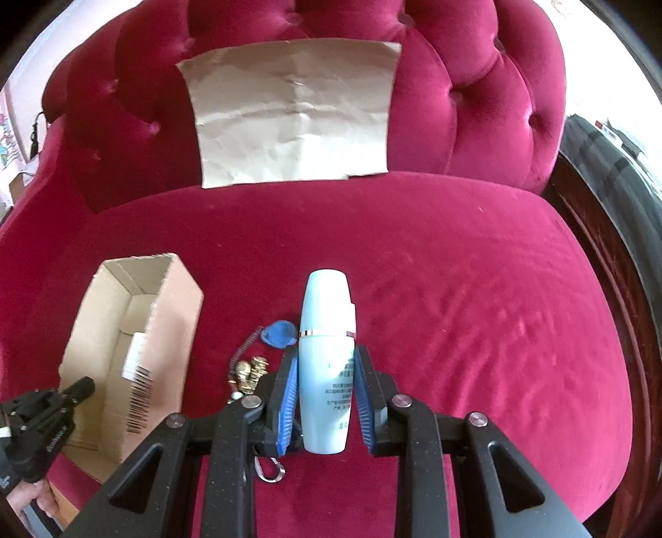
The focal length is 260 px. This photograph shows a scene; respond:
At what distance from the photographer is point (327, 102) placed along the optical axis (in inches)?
11.96

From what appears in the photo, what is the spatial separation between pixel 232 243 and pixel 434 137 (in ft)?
1.16

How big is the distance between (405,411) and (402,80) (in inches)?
16.23

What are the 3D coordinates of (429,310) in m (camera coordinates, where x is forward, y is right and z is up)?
(0.236, 0.101, -0.023)

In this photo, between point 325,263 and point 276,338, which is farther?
point 325,263

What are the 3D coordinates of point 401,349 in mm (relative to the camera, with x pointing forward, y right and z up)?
(218, 67, -56)

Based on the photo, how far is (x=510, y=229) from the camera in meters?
0.29

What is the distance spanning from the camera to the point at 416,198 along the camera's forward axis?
0.33m

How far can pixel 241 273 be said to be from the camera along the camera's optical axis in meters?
0.27

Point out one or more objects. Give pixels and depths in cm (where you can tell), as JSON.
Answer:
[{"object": "keyring", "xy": [257, 364]}, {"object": "paper sheet", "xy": [293, 116], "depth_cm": 32.1}]

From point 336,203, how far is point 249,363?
228mm

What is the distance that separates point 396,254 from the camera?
0.28m

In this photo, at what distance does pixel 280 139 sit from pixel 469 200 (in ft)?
1.01

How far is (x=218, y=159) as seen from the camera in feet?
1.18

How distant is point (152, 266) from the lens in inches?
8.16

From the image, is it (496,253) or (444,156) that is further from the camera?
(444,156)

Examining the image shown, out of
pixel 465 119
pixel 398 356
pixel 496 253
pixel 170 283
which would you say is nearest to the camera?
pixel 170 283

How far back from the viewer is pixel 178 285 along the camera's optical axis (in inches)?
7.96
